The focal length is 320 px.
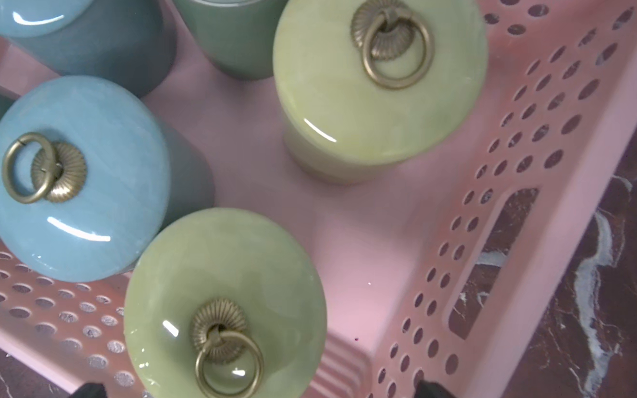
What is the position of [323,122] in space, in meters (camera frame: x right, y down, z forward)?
(0.001, -0.027, 0.126)

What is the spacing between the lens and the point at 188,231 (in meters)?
0.118

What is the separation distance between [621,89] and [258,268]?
0.480 feet

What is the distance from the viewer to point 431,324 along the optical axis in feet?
0.561

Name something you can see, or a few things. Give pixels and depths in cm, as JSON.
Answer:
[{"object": "tea canister", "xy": [224, 290], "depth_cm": 11.3}, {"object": "basket", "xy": [555, 130], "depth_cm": 16.3}]

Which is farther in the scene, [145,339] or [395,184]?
[395,184]

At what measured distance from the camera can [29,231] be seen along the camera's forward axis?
10.8 cm

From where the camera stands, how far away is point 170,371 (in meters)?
0.108

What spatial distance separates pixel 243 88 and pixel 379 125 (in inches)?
4.72

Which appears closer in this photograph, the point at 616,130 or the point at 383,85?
the point at 383,85

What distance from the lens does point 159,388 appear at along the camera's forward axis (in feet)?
0.359

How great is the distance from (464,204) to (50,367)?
0.218 meters

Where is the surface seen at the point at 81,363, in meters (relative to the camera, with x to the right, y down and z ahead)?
(-0.106, 0.069, 0.125)

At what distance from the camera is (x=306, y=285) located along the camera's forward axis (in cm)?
12.2

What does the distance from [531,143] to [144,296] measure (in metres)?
0.183

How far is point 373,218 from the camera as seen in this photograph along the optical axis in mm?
213

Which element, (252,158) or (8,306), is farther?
(252,158)

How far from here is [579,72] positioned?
168 millimetres
